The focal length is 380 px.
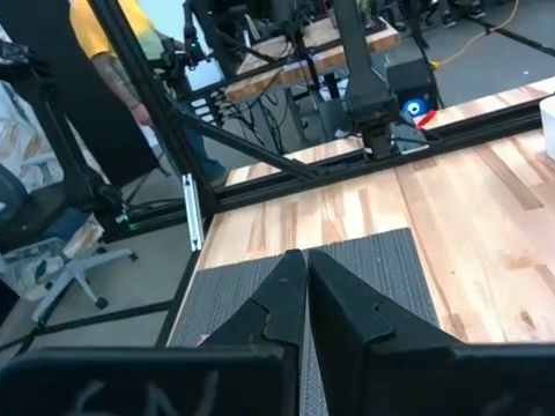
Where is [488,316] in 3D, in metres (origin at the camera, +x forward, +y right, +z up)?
(0.401, 0.226, -0.116)

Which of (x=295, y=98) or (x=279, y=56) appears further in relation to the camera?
(x=295, y=98)

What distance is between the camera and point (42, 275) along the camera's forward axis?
2.433 m

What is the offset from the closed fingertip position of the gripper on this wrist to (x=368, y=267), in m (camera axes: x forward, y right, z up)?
(0.411, 0.115, -0.064)

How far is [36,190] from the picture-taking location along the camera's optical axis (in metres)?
2.303

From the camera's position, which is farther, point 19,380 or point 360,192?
point 360,192

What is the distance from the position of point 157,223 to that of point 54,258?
189.3 cm

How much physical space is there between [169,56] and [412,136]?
145.7cm

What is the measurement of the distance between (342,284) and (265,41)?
6.760 ft

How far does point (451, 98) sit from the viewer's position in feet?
9.038

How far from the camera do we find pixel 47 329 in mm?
2119

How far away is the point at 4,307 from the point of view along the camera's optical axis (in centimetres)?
233.2

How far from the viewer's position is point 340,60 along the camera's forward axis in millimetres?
1568

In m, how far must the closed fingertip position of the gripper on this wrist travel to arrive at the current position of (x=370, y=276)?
0.419

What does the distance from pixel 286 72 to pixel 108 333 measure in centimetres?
155.6

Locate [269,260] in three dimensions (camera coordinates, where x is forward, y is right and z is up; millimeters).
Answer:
(608, -12, -84)

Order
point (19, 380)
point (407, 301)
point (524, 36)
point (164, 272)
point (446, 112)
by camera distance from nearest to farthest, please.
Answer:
point (19, 380), point (407, 301), point (446, 112), point (164, 272), point (524, 36)

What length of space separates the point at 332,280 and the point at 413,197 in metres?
0.568

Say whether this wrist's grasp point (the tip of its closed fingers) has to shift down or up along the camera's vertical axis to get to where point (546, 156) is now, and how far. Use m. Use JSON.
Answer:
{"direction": "up", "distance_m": 0.097}

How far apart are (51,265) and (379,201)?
7.888ft

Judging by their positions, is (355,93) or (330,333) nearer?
(330,333)

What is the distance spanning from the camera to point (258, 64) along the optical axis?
1.791 metres

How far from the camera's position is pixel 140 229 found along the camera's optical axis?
85.3 cm

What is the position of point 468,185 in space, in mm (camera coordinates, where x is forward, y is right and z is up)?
(586, 299, 35)

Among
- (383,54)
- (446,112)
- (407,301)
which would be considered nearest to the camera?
(407,301)

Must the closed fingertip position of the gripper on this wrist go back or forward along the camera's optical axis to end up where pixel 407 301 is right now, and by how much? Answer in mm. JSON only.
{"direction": "forward", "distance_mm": 342}

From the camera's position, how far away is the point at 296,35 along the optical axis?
165.8 centimetres
